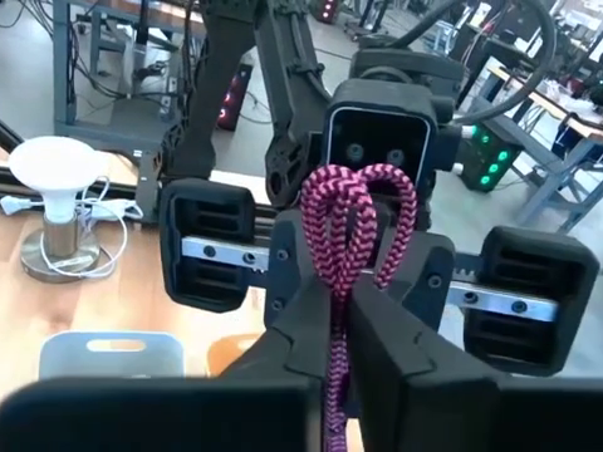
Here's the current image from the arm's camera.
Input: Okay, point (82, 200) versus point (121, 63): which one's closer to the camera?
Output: point (82, 200)
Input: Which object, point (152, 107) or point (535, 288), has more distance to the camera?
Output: point (152, 107)
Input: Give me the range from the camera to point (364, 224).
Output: approx. 3.9 inches
